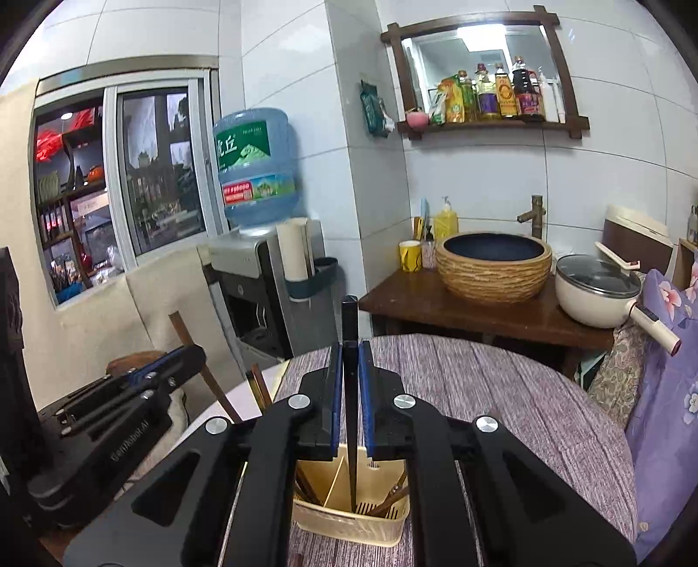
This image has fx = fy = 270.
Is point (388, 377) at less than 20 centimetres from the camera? yes
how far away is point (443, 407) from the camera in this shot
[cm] 40.6 centimetres
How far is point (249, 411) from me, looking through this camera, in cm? 44.6 centimetres
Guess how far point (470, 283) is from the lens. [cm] 66.0 centimetres
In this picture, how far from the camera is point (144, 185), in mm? 726 millimetres
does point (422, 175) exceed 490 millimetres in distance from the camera yes
